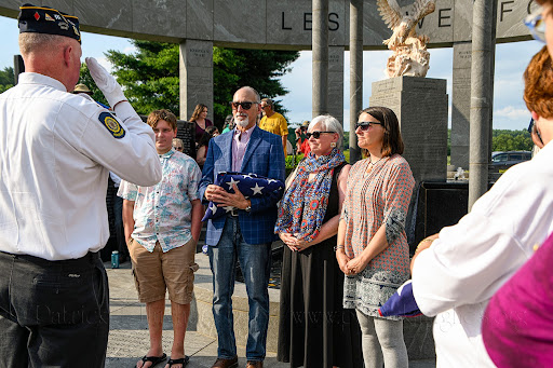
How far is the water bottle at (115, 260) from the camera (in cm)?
739.8
